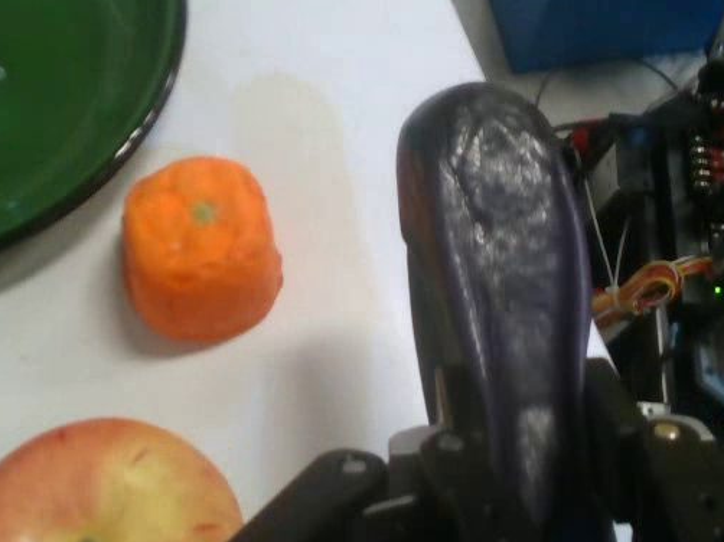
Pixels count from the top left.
**Question:** What's the depth of the point at (491, 72) in this frame? Roughly is fine.
**Answer:** 41 inches

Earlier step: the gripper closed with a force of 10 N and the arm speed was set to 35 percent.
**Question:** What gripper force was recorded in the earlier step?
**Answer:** 10 N

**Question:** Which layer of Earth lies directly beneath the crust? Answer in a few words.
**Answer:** The mantle

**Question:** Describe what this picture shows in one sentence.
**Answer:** A black robot gripper is at an eggplant above a white table that also holds an orange fruit, a red-yellow apple and part of a green plate, with wires and electronics off to the side.

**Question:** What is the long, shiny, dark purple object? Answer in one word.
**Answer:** Eggplant

**Question:** depth from camera for the green plate @ (6, 80)
Roughly is fine.
**Answer:** 14 inches

